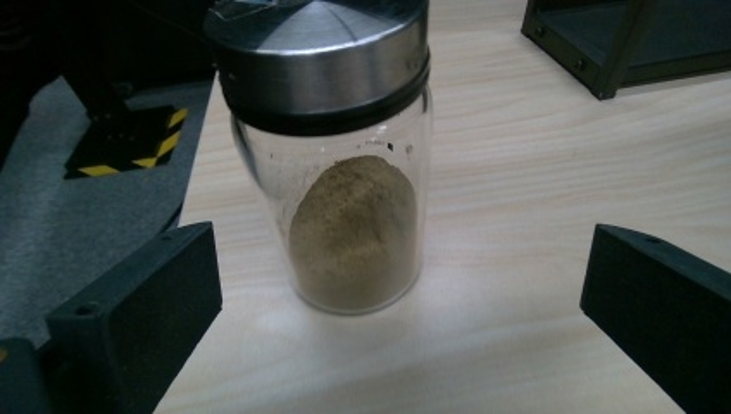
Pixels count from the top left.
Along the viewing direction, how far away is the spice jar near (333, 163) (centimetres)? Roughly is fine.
11 cm

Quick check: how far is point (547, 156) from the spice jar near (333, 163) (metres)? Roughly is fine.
0.17 m

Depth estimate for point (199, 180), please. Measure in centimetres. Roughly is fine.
23 cm

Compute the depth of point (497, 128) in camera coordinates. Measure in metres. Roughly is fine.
0.25 m

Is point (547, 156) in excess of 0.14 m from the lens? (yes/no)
Yes

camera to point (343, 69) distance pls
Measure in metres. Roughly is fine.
0.09 m

